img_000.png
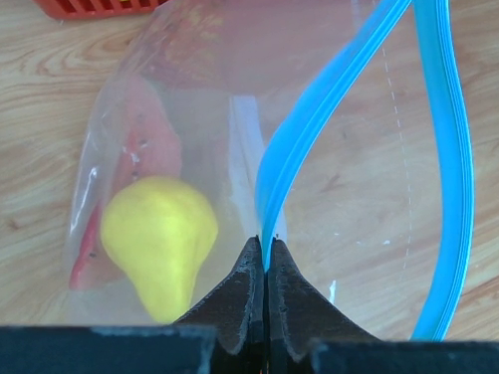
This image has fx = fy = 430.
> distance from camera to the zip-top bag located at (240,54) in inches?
About 14.9 in
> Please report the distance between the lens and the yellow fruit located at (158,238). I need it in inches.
About 10.2 in
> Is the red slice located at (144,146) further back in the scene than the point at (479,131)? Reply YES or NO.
NO
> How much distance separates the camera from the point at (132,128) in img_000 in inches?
About 13.8 in
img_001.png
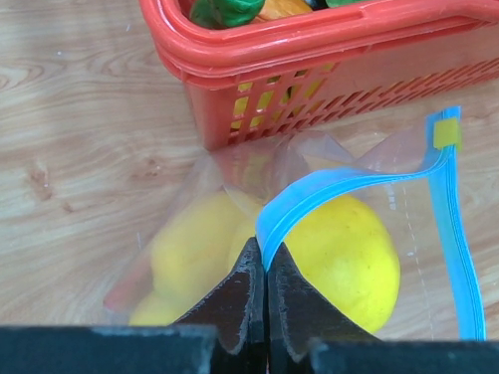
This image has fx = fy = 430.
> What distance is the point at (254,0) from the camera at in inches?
About 6.1 in
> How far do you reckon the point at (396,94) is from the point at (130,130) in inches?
About 9.0 in
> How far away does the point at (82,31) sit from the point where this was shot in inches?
About 15.6 in
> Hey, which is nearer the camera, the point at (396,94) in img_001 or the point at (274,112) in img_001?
The point at (274,112) in img_001
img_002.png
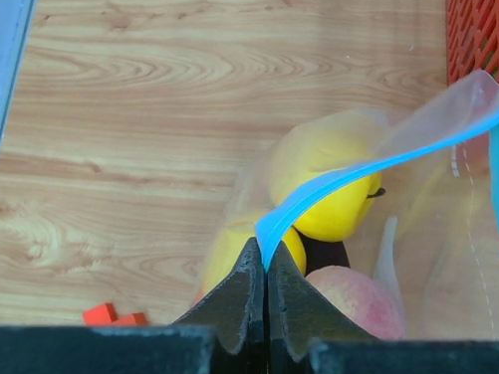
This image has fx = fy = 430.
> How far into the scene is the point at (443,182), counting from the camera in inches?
About 15.4 in
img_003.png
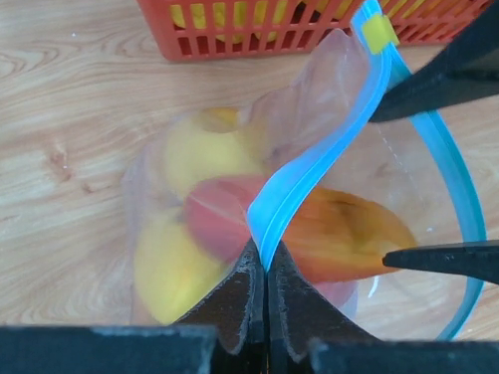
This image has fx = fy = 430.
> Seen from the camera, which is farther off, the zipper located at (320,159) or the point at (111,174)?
The point at (111,174)
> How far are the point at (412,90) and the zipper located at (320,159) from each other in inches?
About 2.0 in
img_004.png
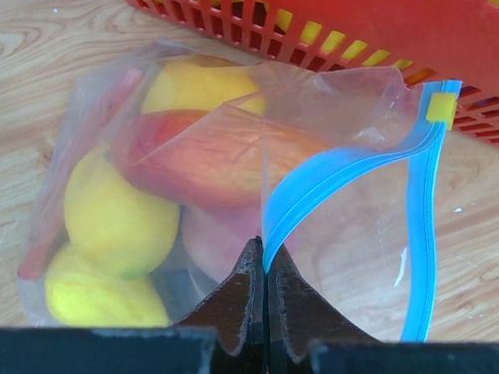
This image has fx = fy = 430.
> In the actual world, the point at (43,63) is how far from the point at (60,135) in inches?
About 2.2 in
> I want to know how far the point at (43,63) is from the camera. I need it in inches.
About 13.3 in
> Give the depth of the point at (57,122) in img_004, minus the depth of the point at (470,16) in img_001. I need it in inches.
6.6 in
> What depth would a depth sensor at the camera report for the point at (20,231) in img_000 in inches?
About 13.3 in
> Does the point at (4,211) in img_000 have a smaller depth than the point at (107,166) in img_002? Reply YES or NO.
YES
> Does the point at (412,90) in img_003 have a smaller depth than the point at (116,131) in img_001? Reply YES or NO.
YES
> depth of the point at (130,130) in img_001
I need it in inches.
About 15.1 in
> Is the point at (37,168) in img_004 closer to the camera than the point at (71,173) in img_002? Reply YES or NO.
YES
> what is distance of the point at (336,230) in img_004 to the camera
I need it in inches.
About 13.8 in
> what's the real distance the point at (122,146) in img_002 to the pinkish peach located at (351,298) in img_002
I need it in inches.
About 12.1 in
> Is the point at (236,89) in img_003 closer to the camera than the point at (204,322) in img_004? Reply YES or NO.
NO
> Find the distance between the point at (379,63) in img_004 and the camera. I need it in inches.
About 10.4 in
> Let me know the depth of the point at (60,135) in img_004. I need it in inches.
About 13.1 in
